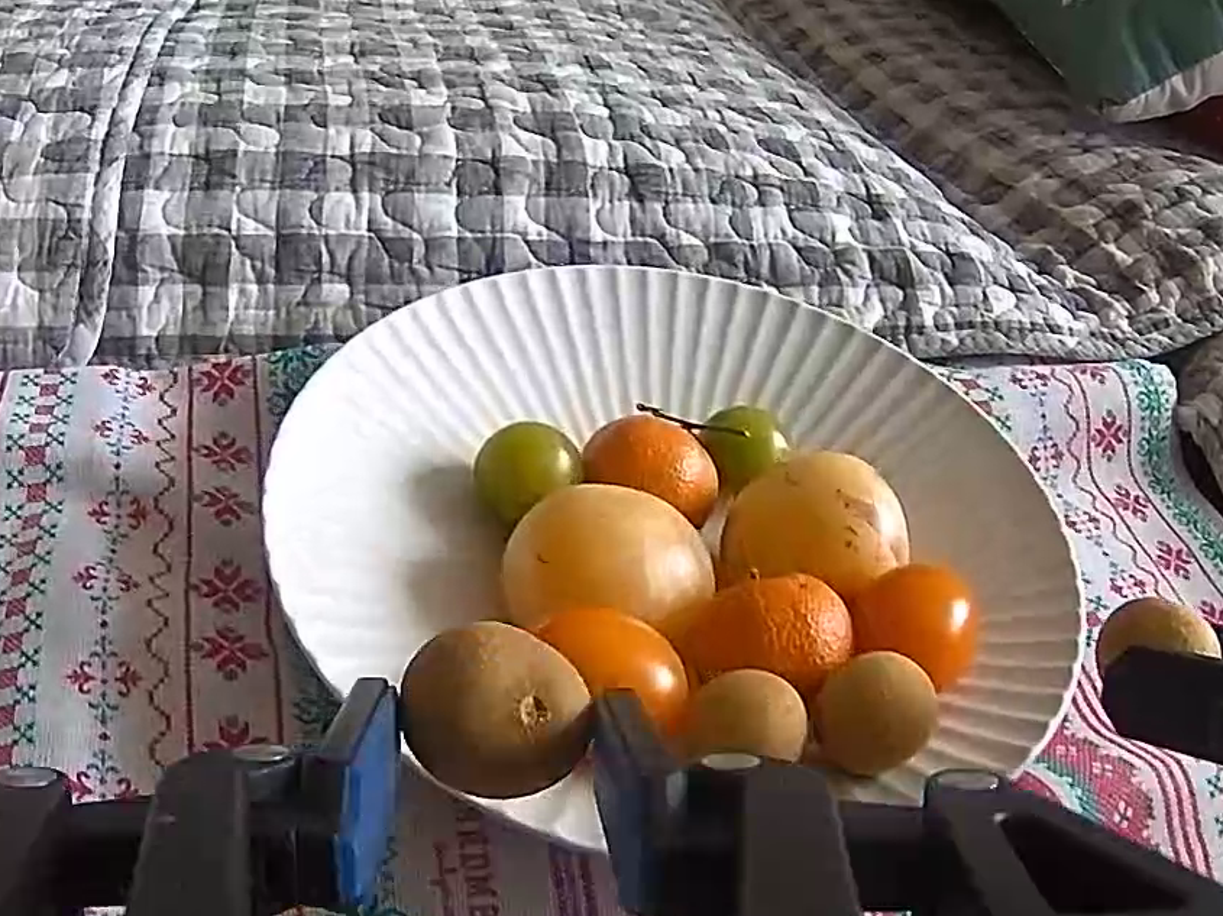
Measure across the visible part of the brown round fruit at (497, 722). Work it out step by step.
Real size: about 2.5 cm
Edges: (497, 622), (497, 798)
Size in pixels = 798 - 622 = 176 px
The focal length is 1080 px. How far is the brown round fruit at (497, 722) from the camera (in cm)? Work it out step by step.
Distance from the camera = focal length * real size / size in pixels = 1080 * 2.5 / 176 = 15.3 cm
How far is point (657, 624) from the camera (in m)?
0.239
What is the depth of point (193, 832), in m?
0.086
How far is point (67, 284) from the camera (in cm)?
32.7
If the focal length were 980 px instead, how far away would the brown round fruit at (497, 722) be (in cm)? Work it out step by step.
Distance from the camera = focal length * real size / size in pixels = 980 * 2.5 / 176 = 13.9 cm
